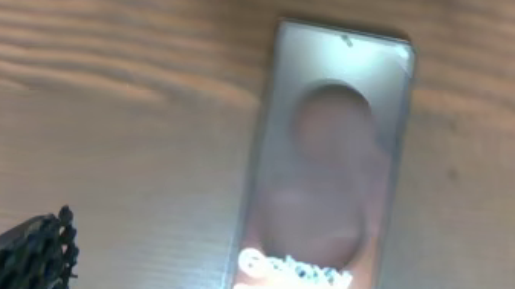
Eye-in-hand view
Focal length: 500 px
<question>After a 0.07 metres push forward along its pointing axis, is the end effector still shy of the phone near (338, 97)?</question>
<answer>yep</answer>
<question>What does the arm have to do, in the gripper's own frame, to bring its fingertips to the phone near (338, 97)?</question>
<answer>right: 0.007 metres, down: 0.059 metres, forward: 0.167 metres</answer>
